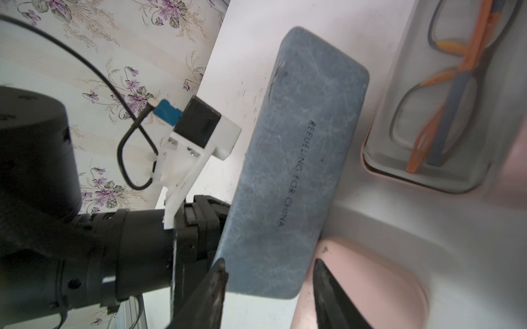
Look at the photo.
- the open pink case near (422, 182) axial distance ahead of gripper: 45 mm
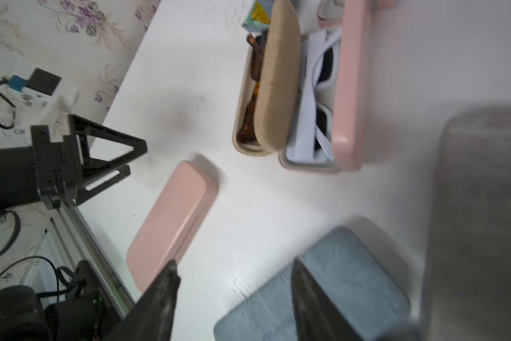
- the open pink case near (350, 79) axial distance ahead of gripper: 100 mm
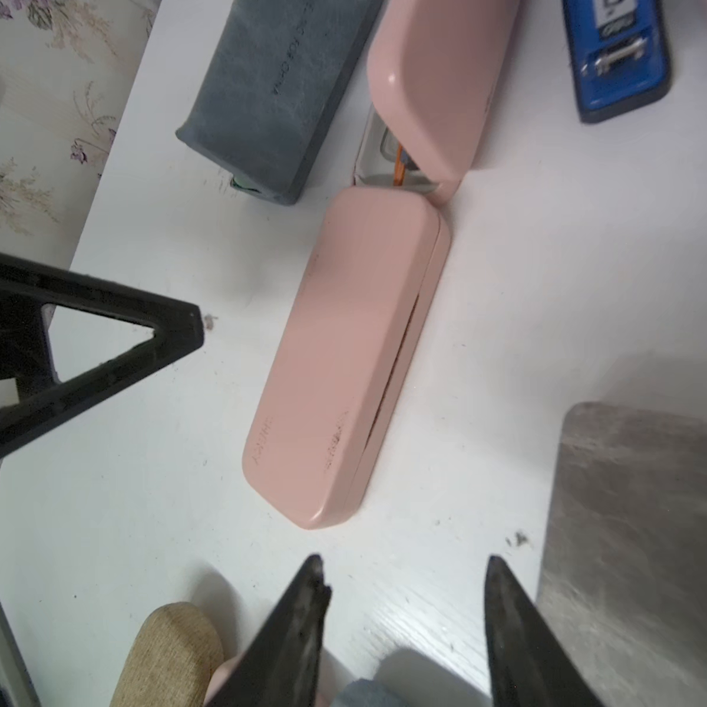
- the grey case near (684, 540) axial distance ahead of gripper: 15 mm
